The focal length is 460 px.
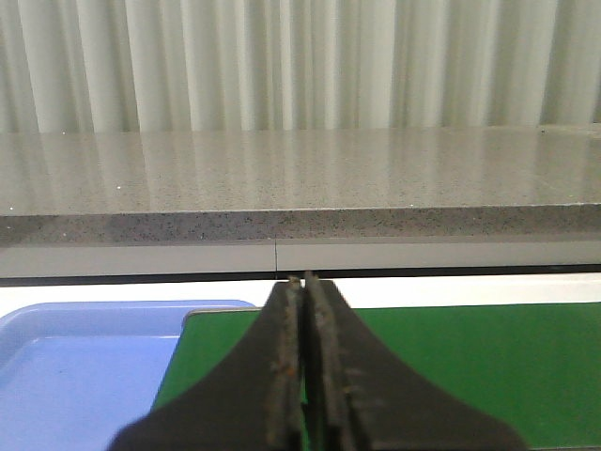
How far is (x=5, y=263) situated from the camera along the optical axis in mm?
591

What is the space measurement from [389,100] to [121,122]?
0.64 meters

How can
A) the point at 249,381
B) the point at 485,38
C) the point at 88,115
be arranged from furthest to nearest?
the point at 88,115
the point at 485,38
the point at 249,381

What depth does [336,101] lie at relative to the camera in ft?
3.51

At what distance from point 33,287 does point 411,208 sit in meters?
0.49

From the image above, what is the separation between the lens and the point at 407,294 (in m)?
0.55

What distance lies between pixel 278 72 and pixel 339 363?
1.04m

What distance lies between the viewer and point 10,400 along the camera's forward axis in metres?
0.39

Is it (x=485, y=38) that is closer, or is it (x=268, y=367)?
(x=268, y=367)

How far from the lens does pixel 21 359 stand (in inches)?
17.48

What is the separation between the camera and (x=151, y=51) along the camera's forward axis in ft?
3.46

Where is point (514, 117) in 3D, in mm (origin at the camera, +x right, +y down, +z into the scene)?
(503, -205, 1097)

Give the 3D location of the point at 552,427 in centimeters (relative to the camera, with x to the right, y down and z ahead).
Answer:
(14.4, 12.8, 26.6)

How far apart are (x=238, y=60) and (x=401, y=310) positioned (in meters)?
0.82

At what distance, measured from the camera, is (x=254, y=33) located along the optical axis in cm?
103.5

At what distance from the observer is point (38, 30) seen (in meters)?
1.04

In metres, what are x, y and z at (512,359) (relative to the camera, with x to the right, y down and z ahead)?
(0.148, 0.109, 0.326)

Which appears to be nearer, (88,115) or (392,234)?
(392,234)

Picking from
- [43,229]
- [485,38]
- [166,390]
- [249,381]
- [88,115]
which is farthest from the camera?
[88,115]

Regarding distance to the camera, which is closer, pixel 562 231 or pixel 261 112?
pixel 562 231

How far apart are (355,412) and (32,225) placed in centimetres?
60.9

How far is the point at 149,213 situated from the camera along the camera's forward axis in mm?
566

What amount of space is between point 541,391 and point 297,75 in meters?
0.88
